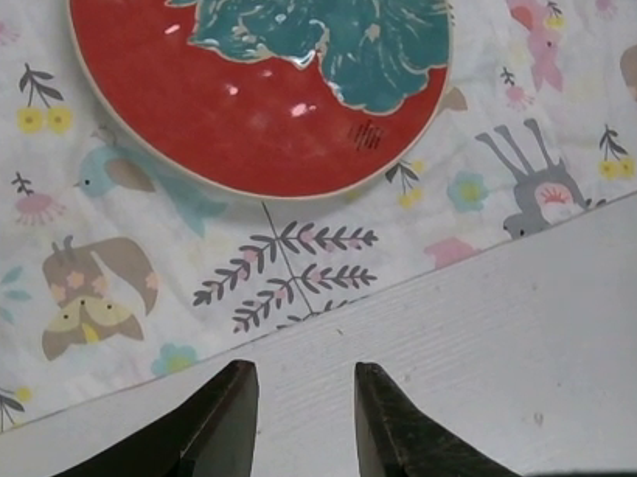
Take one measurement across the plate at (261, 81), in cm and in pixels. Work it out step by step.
Real size ≈ 20.4 cm
Edges: (84, 62), (449, 62)
Size in pixels = 449 − 84 = 365 px
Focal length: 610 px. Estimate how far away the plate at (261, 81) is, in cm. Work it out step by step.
Distance from the camera = focal length × real size ÷ size in pixels = 610 × 20.4 ÷ 365 = 34.1 cm
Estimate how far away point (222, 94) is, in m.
0.337
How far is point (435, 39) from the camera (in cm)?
36.1
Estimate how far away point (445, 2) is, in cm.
36.1
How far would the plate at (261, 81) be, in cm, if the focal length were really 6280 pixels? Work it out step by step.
Distance from the camera = focal length × real size ÷ size in pixels = 6280 × 20.4 ÷ 365 = 351.0 cm
